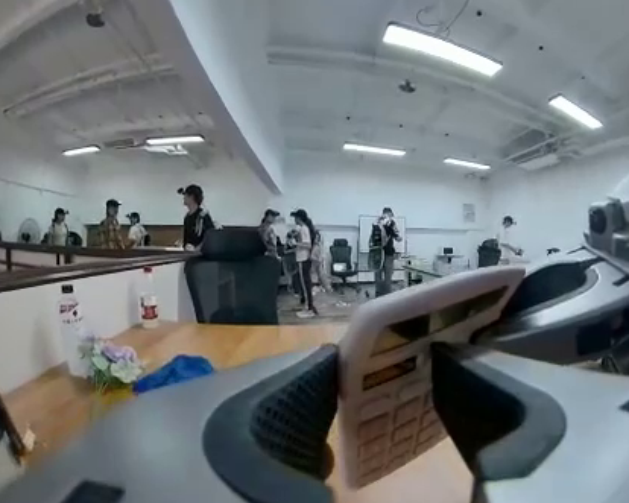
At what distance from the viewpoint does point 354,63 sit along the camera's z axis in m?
2.424

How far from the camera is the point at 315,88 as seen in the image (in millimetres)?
3113

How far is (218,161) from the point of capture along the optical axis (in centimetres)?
497.0

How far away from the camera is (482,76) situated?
2.136 meters

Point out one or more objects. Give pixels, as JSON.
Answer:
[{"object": "calculator", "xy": [404, 382]}]

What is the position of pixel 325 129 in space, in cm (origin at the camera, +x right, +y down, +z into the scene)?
(13.5, -239.9, 421.6)

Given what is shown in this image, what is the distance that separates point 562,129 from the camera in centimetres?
229.2

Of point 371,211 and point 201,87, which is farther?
point 371,211

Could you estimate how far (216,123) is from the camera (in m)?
1.957

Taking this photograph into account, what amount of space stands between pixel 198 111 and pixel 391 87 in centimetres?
321.3

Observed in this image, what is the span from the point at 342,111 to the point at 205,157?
3217 mm

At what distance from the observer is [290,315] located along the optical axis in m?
3.400

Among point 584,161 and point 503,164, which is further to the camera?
point 503,164

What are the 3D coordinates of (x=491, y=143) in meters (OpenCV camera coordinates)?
(3.782, -2.420, 3.687)

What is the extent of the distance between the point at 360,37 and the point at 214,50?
1883mm

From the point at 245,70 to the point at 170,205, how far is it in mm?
4006

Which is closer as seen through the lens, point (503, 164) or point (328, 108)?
point (328, 108)

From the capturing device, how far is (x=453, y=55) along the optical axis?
4.405 ft
